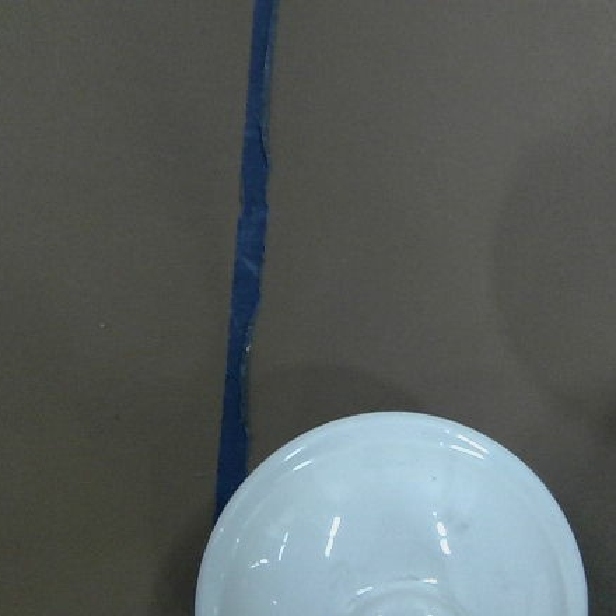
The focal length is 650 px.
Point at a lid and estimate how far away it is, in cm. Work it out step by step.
Position in the image: (392, 546)
Opposite edges: (209, 541), (576, 541)
Span in the image = 576 - 209 = 367 px
Actual span: about 9.8 cm
Depth = focal length * actual span / span in the image = 650 * 9.8 / 367 = 17.4 cm
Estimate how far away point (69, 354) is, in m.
0.205
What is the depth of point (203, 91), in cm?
21.4
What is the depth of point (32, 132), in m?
0.208
